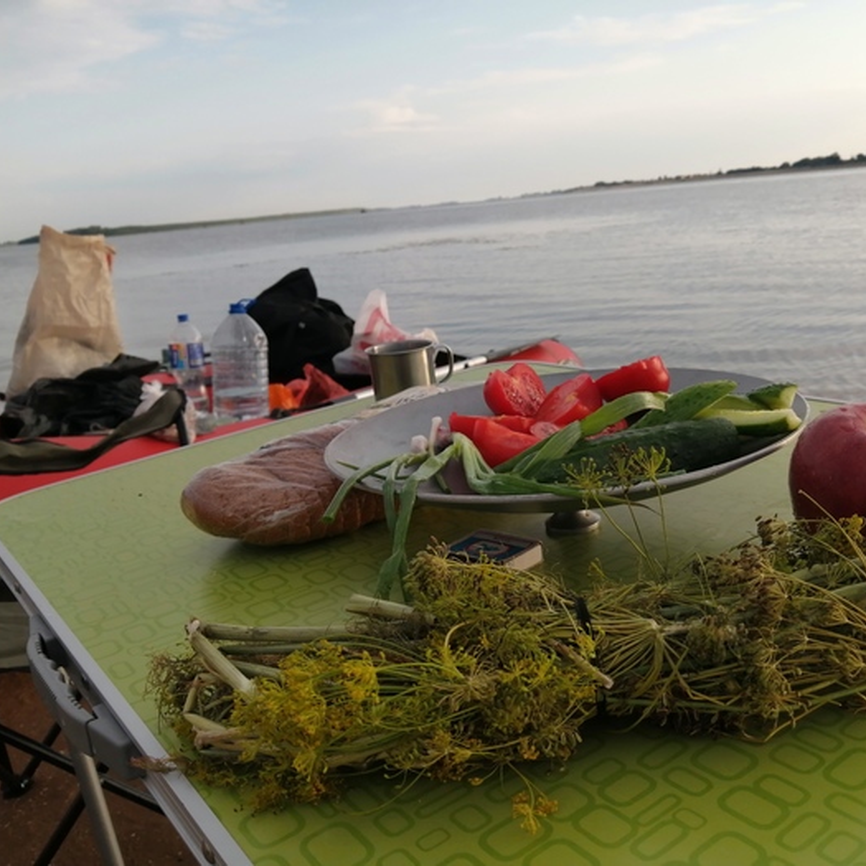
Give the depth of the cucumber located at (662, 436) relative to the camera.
Approx. 66.2 cm
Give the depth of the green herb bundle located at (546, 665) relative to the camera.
Approx. 49.1 cm
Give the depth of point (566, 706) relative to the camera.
Approx. 50.2 cm
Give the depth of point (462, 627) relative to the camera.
Approx. 52.0 cm
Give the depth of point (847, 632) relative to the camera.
Approx. 52.0 cm
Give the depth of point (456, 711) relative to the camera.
Approx. 49.7 cm
